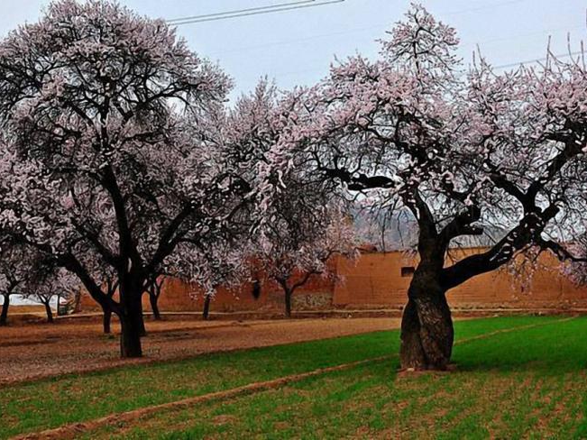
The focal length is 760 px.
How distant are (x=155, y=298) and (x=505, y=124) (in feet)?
96.6

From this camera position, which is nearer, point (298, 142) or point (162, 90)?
point (298, 142)

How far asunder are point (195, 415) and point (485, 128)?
7.10 metres

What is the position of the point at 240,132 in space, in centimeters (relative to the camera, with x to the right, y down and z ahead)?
(-120, -199, 1726)

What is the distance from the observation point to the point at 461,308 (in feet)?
133

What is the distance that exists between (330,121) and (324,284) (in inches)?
1302

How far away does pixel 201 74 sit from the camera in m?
18.6

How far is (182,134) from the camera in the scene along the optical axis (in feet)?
62.5

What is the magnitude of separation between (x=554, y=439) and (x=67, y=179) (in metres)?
13.7

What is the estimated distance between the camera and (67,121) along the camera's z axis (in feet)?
60.8

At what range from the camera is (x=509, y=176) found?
46.0 ft

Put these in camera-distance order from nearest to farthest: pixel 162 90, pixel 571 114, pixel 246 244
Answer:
pixel 571 114 < pixel 162 90 < pixel 246 244

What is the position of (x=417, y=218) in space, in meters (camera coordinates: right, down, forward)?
(2.49, -0.03, 15.45)

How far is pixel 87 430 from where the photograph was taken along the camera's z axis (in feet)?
29.5

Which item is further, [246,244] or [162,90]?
[246,244]

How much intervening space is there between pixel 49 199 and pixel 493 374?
10087 mm

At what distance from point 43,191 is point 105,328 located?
15.5 m

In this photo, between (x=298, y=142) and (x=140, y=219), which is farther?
(x=140, y=219)

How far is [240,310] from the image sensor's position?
155 feet

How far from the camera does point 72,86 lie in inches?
698

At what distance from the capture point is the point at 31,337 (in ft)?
95.8

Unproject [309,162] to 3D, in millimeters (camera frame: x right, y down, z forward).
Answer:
(325, -1149, 15355)

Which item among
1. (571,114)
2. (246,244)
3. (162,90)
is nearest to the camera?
(571,114)
